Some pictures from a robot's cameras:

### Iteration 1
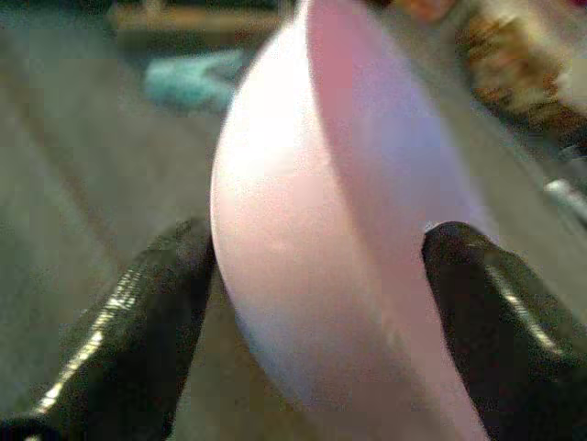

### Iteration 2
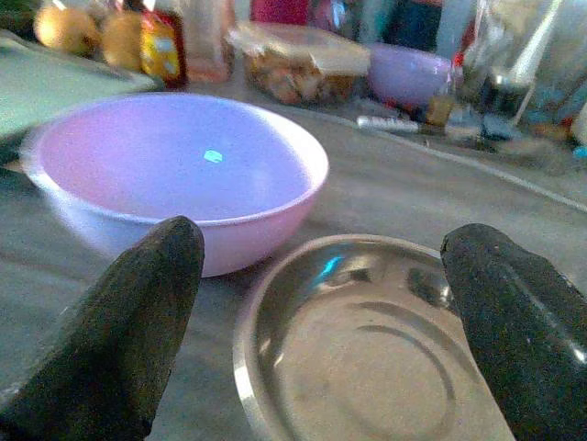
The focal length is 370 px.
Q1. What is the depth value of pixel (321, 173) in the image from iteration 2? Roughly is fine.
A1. 194mm

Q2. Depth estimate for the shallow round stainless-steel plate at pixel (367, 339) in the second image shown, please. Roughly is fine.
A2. 176mm

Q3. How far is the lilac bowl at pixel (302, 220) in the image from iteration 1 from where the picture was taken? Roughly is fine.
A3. 71mm

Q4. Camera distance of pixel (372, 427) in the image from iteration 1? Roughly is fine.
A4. 75mm

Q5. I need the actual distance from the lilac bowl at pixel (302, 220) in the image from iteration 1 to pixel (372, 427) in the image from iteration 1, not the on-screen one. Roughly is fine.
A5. 44mm

